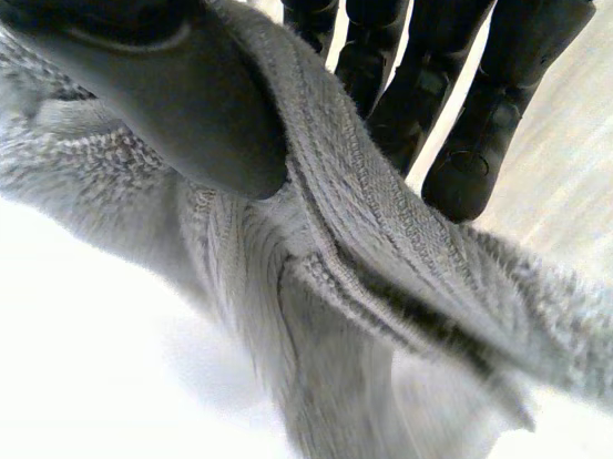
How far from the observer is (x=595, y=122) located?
503 millimetres

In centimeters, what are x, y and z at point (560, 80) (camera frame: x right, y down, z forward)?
(31.3, -18.4, 52.4)

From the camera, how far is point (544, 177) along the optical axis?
1.779ft

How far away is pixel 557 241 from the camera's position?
0.537 m

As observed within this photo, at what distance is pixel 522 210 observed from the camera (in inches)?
22.09

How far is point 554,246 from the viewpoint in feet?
1.769

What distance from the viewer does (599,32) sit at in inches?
19.46

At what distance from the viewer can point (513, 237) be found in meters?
0.571

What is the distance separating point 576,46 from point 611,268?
27.0cm

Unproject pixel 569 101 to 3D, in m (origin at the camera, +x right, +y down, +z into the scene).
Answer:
(0.321, -0.156, 0.519)

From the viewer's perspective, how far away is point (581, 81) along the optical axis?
0.510 meters

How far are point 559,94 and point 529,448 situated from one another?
42.6 cm

